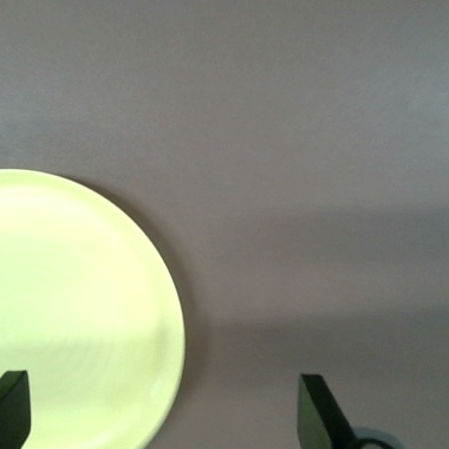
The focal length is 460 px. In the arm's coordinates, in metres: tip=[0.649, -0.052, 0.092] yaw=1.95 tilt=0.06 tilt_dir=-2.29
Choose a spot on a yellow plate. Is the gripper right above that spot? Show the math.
Yellow plate: at (0, 271)
Spot straight below the gripper: (181, 320)
Gap right in the picture ≈ -0.100 m
Gap up in the picture ≈ 0.027 m
Picture right, in the arm's axes = (cos(yaw), sin(yaw)) = (cos(1.95), sin(1.95)) = (-0.370, 0.929)
Picture up, in the arm's axes = (-sin(yaw), cos(yaw)) = (-0.929, -0.370)
Move = gap right × picture right + gap up × picture up = -0.100 × (-0.370, 0.929) + 0.027 × (-0.929, -0.370) = (0.012, -0.103) m
Target = tip + move = (0.649, -0.052) + (0.012, -0.103) = (0.661, -0.155) m
Length of the move = √(0.012² + (-0.103)²) = 0.104 m
Lined up (within 0.02 m)? 0.104 ≥ 0.02, so no
